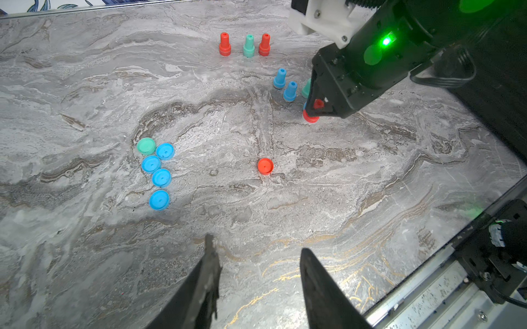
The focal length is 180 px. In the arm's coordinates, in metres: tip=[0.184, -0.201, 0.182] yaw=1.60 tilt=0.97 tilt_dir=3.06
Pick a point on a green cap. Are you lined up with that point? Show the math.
Green cap: at (146, 146)
Where the gripper would land, going straight down: (239, 260)
Error right in the image ~ -0.155 m
Error up in the image ~ 0.151 m
Image right, in the arm's axes = (cos(yaw), sin(yaw)) = (cos(1.60), sin(1.60)) = (-0.029, 1.000)
Image up, in the arm's axes = (-sin(yaw), cos(yaw)) = (-1.000, -0.029)
Move = error right * image right + error up * image up = -0.155 * (-0.029, 1.000) + 0.151 * (-1.000, -0.029) = (-0.147, -0.159) m
Goal = tip + move = (0.184, -0.201) + (-0.147, -0.159) = (0.037, -0.360) m
Distance to move = sqrt((-0.147)**2 + (-0.159)**2) = 0.217 m
Lined up (within 0.02 m)? 0.217 >= 0.02, so no
